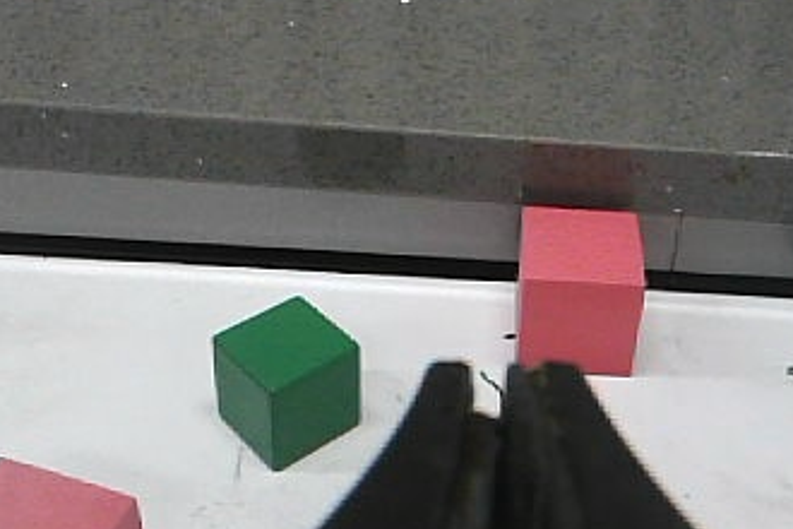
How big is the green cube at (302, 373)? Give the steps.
Real size ~ 7.3 cm
Endpoints: (221, 415), (356, 347)
Size in the image = sqrt((356 - 221)**2 + (415 - 347)**2) = 151 px
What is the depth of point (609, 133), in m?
0.607
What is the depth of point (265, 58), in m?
0.650
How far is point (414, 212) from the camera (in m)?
0.634
